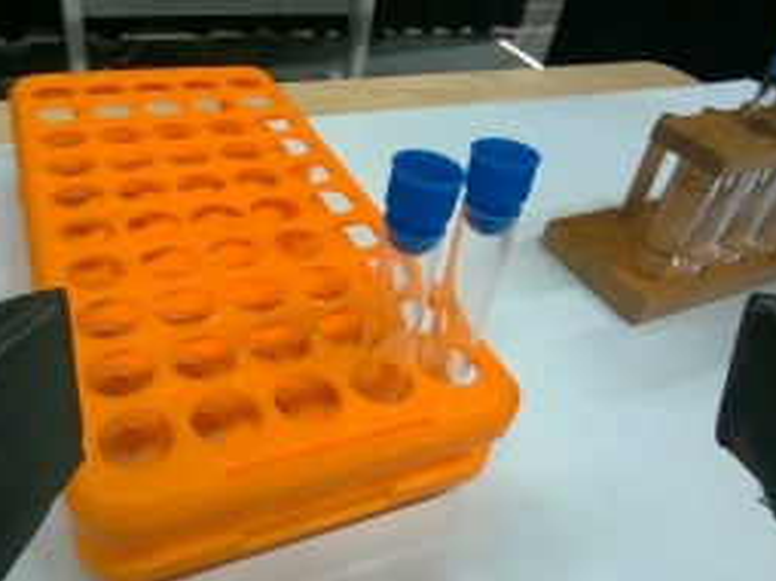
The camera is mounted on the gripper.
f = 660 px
To reach the test tube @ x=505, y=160 from the image centre, should the gripper move away from or towards the image's right edge? -> towards
The test tube lands on which side, right or left, if the image is flipped side-to-side? -> left
